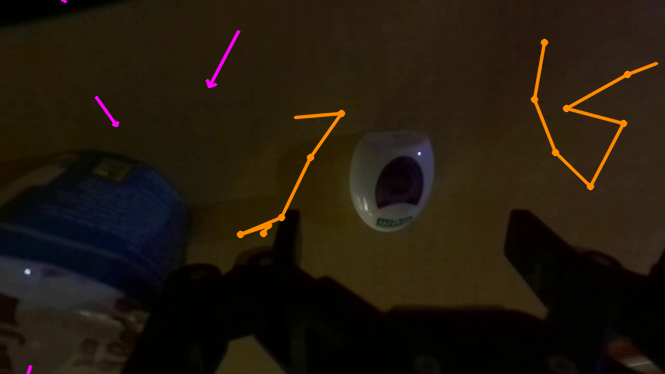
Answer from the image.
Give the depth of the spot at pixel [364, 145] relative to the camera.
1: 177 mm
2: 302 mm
1
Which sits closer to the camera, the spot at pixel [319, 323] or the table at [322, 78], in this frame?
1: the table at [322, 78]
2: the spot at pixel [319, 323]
2
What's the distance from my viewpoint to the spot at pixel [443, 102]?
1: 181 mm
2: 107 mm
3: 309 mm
1
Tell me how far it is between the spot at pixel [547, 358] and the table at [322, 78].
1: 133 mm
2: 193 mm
1
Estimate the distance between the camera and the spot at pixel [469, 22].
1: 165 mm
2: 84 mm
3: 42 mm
1
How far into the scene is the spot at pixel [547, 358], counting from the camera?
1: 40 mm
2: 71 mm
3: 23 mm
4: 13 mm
2
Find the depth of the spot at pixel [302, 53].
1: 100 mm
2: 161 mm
2
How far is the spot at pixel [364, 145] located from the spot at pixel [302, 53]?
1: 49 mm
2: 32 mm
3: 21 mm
1
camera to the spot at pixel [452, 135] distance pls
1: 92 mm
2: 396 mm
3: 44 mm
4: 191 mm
4
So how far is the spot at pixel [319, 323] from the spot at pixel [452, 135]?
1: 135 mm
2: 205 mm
1
